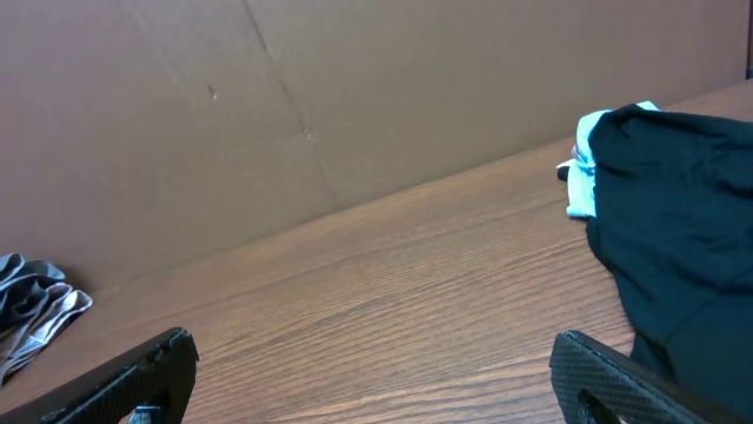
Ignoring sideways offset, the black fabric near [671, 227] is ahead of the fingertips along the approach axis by 20.7 centimeters.
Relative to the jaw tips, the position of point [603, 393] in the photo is lower.
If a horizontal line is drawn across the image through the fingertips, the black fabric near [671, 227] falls above it.
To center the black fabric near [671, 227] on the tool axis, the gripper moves 24.4 centimeters right and 7.1 centimeters down.
